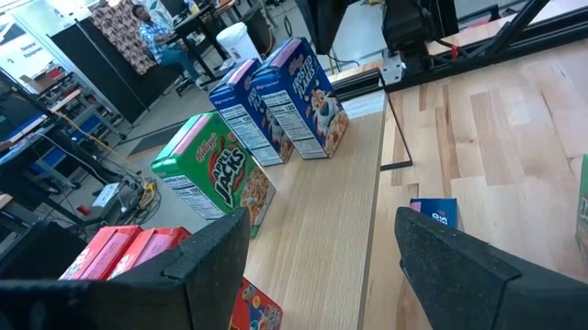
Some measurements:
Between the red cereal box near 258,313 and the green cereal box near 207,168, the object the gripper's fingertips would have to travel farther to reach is the green cereal box.
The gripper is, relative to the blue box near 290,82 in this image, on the right.
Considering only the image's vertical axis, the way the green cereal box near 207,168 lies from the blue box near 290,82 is down.
